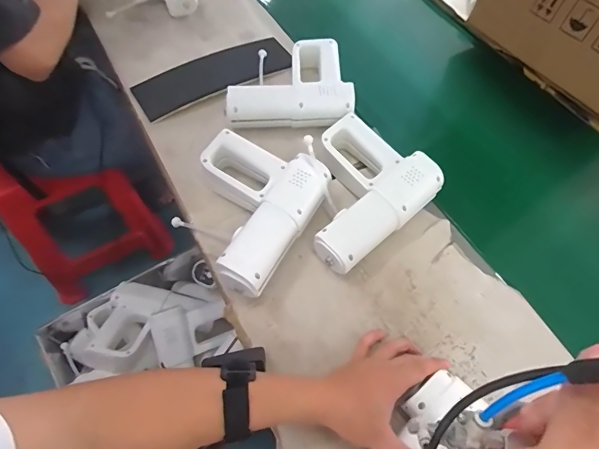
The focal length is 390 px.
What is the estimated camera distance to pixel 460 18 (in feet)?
2.933

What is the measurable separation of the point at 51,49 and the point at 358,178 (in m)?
0.547

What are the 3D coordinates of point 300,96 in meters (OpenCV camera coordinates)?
(0.002, -0.209, 0.631)

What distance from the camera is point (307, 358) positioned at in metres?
0.474

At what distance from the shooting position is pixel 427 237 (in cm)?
56.1

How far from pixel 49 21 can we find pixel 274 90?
0.362m

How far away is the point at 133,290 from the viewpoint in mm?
810

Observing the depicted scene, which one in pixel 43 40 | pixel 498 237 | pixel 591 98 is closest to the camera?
pixel 43 40

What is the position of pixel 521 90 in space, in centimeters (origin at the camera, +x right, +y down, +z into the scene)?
(50.1, -30.3, 87.2)

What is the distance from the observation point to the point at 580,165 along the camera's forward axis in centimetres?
83.0

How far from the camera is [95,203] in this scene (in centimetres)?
143.5

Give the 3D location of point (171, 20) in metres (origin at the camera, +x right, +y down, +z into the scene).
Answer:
(-0.272, -0.435, 0.823)

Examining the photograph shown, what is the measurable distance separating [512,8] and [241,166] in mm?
602

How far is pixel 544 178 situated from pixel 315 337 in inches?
28.19

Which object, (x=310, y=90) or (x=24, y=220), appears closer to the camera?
(x=310, y=90)

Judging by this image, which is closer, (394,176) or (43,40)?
(394,176)

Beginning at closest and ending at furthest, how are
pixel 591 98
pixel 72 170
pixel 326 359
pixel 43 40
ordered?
pixel 326 359, pixel 43 40, pixel 591 98, pixel 72 170

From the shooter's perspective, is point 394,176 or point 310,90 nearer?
point 394,176

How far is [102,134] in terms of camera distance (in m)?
0.824

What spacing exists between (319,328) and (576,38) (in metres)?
0.655

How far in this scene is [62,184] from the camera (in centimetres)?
91.1

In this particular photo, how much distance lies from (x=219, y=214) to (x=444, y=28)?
76.0 cm

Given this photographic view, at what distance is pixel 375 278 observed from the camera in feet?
1.733
